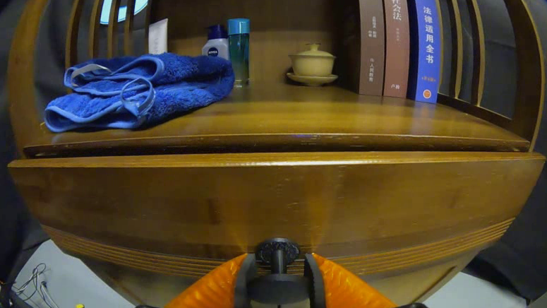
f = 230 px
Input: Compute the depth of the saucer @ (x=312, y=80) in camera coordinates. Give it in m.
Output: 0.354 m
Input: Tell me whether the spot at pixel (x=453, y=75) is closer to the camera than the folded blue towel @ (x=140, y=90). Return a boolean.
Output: False
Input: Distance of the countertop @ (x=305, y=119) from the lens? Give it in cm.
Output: 16.1 cm
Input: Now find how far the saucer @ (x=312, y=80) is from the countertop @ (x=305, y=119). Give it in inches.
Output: 8.9 in
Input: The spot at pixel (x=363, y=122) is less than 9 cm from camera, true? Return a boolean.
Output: False
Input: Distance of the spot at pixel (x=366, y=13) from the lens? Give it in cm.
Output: 24.6 cm
